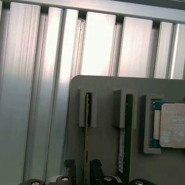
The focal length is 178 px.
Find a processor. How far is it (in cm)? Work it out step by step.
Position in the image: (178, 125)
Endpoints: (176, 147), (178, 103)
Apparent span = sqrt((178 - 176)^2 + (147 - 103)^2) = 44 px
Physical span: about 4.3 cm
Distance = focal length * physical span / apparent span = 178 * 4.3 / 44 = 17.4 cm
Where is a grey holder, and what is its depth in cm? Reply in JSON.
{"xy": [105, 90], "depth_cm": 18.0}
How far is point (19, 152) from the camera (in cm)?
18.7
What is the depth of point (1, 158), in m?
0.186
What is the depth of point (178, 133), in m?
0.171
